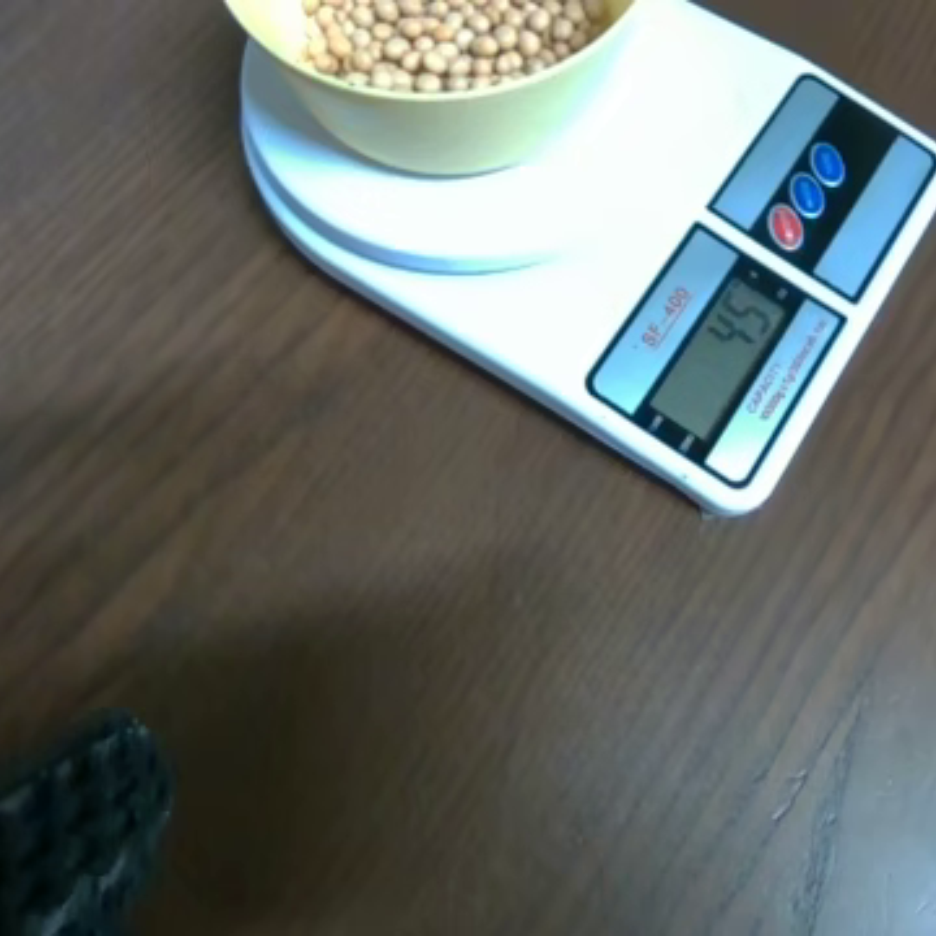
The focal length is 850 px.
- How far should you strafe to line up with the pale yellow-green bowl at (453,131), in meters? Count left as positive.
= 0.028
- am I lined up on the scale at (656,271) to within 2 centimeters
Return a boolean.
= False
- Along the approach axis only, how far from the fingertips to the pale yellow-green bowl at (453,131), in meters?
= 0.160
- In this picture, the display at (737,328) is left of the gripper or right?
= right
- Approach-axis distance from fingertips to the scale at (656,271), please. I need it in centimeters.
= 18.4
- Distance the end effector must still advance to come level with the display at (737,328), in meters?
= 0.175
